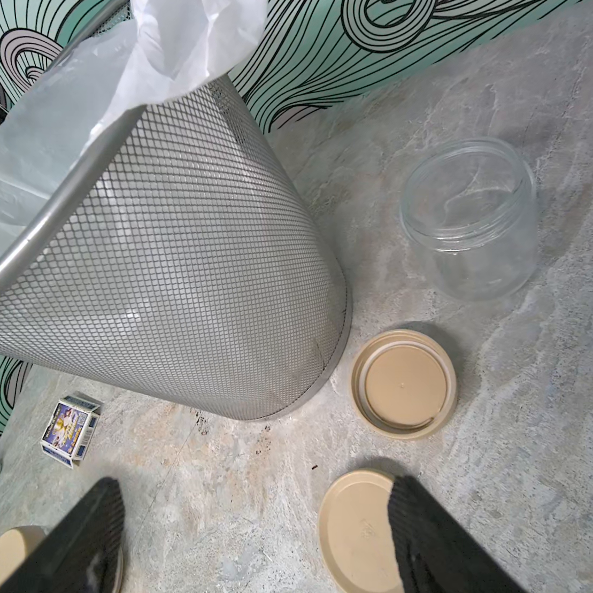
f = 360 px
Measured from the fingertips, the wastebasket is 0.120 metres away.
For the fingers to line up with the lid located at column 402, row 371, the hand should shift 0.128 metres right.
In the pointing direction, the distance still to close between the jaws and the lid located at column 402, row 371 is 0.185 metres.
